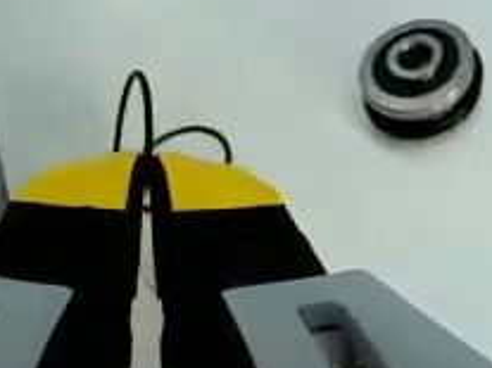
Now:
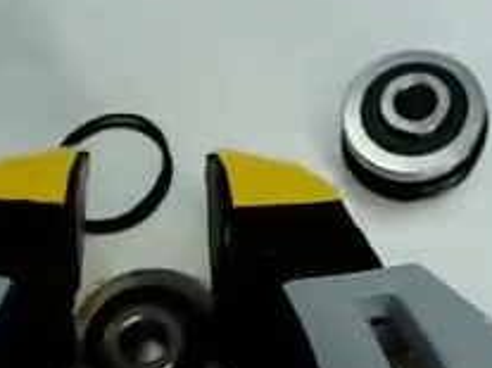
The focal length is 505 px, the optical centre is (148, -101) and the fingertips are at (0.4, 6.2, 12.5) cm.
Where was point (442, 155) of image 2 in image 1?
[445, 91]
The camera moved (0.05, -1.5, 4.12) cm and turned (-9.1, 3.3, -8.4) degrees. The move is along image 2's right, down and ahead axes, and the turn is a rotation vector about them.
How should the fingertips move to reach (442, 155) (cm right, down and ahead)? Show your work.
Match in image 1: (445, 91)
Lens distortion: too large to triangulate
Depth ≈ 10.0 cm
Right of the camera ≈ 7.4 cm
Down from the camera ≈ 6.5 cm
Offset = (right, down, depth) − fingertips = (7.4, 6.5, 10.0) − (0.4, 6.2, 12.5) = (7.0, 0.3, -2.5) cm
If I closed now, would that point be between the fingertips? no
